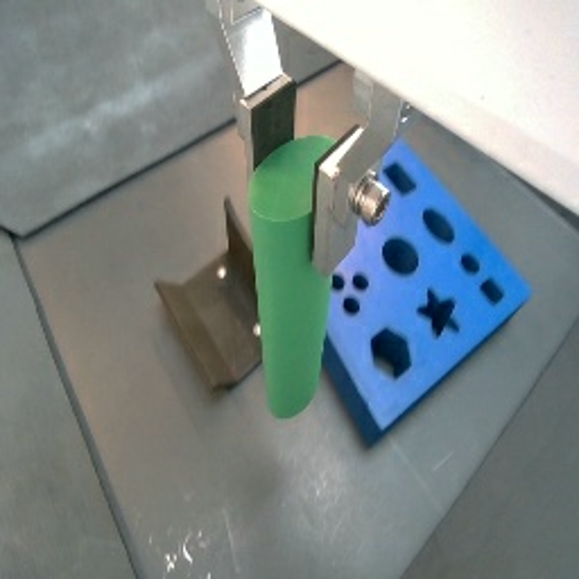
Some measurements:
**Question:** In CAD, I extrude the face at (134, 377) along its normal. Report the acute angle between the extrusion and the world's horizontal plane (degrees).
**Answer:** 90

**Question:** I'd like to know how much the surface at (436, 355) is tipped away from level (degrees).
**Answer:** 0

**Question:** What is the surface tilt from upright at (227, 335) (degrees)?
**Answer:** 90

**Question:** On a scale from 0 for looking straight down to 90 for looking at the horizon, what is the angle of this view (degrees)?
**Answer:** 33

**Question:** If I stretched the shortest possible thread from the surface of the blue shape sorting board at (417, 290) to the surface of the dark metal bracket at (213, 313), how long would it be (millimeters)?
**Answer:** 69

